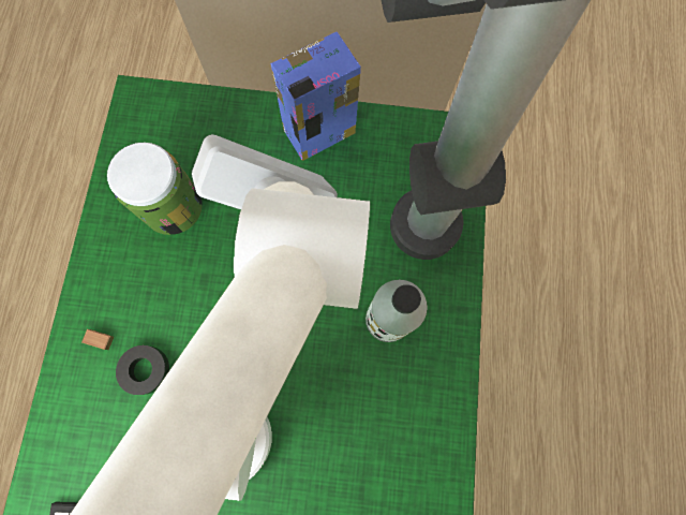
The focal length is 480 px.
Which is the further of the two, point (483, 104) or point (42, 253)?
point (42, 253)

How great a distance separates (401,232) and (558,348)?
1.10 m

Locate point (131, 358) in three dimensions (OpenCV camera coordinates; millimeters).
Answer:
(-290, 139, 659)

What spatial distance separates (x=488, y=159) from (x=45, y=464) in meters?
0.68

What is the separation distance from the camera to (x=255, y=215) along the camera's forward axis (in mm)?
354

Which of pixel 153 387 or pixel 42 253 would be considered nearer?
pixel 153 387

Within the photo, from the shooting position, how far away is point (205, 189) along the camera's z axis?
18.61 inches

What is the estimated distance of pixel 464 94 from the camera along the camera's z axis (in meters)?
0.40

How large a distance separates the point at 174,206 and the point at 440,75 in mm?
773

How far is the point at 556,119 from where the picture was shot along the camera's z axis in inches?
69.03

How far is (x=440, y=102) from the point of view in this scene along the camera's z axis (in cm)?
125.2

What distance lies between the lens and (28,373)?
4.912ft

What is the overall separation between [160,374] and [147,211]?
221 mm

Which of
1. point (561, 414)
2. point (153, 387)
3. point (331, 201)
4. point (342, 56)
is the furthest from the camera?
point (561, 414)

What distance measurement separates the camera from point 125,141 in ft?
2.49

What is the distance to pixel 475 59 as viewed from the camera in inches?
14.27

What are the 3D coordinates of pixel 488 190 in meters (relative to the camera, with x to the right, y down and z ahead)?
(0.157, -0.072, 0.520)

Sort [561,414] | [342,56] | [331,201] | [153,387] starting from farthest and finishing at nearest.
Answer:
[561,414] > [153,387] > [342,56] > [331,201]

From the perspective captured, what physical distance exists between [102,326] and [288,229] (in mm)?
469

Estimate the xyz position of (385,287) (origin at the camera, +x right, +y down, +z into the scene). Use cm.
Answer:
(5.0, 3.5, 56.8)

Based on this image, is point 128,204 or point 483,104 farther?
point 128,204

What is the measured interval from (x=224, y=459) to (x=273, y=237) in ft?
0.50

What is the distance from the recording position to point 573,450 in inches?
58.02
